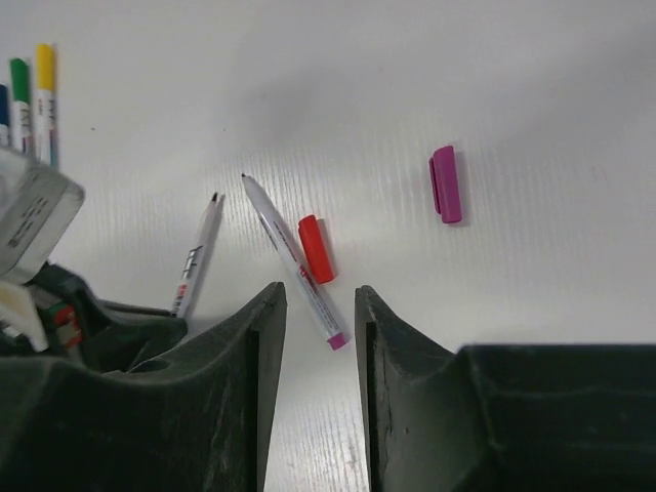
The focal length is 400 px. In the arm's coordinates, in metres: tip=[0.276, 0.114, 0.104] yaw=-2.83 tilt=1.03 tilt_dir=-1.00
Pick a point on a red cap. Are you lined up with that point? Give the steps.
Red cap: pixel (309, 226)
Going straight down, the gripper lands at: (392, 285)
Error right in the picture: about -0.050 m
Error up in the picture: about 0.036 m
Picture right, in the arm's axes = (cos(yaw), sin(yaw)) = (cos(-2.83), sin(-2.83)) = (-0.952, -0.307)
Picture up, in the arm's axes = (-sin(yaw), cos(yaw)) = (0.307, -0.952)
Move = error right * picture right + error up * picture up = -0.050 * (-0.952, -0.307) + 0.036 * (0.307, -0.952) = (0.059, -0.019) m
Target = tip + move = (0.276, 0.114) + (0.059, -0.019) = (0.335, 0.095) m
Length of the move = sqrt(0.059^2 + (-0.019)^2) = 0.062 m
Lined up (within 0.02 m)? 0.062 >= 0.02, so no
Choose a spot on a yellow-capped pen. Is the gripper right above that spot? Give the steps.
Yellow-capped pen: pixel (46, 142)
Going straight down, the gripper lands at: (392, 285)
Error right in the picture: about -0.308 m
Error up in the picture: about 0.121 m
Picture right, in the arm's axes = (cos(yaw), sin(yaw)) = (cos(-2.83), sin(-2.83)) = (-0.952, -0.307)
Picture up, in the arm's axes = (-sin(yaw), cos(yaw)) = (0.307, -0.952)
Move = error right * picture right + error up * picture up = -0.308 * (-0.952, -0.307) + 0.121 * (0.307, -0.952) = (0.330, -0.021) m
Target = tip + move = (0.276, 0.114) + (0.330, -0.021) = (0.606, 0.093) m
Length of the move = sqrt(0.330^2 + (-0.021)^2) = 0.331 m
Lined up (within 0.02 m)? 0.331 >= 0.02, so no
